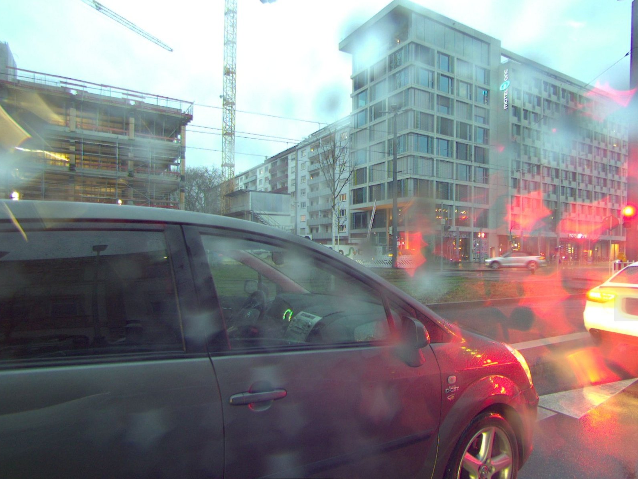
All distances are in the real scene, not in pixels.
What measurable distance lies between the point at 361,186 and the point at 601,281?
2335 inches

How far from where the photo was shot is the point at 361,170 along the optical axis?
64761mm

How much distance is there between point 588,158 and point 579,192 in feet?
22.8

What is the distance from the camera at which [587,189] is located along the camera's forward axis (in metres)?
77.9

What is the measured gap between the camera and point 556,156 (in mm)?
72014

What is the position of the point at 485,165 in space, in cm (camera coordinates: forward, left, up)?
(6501, -2689, 1150)

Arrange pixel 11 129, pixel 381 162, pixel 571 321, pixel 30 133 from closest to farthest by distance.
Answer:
1. pixel 571 321
2. pixel 11 129
3. pixel 30 133
4. pixel 381 162

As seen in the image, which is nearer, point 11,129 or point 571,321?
point 571,321

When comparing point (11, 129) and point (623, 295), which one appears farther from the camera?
point (11, 129)

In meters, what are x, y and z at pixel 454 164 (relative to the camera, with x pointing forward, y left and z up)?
(61.09, -20.67, 11.07)

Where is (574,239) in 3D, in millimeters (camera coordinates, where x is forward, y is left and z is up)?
(80095, -50693, 37)

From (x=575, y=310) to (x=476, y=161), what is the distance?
63234 millimetres

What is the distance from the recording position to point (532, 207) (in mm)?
67981

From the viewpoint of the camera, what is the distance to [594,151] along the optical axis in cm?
8010

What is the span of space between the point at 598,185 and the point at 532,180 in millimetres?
22696

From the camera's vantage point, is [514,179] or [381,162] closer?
[381,162]

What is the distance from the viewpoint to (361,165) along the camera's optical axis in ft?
213

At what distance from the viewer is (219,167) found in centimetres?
6616

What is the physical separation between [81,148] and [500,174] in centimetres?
6029

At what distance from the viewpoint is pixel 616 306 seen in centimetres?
551

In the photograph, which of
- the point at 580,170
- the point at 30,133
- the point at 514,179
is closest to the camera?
the point at 30,133

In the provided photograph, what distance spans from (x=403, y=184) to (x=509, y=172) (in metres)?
20.4

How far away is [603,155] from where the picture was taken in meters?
81.3
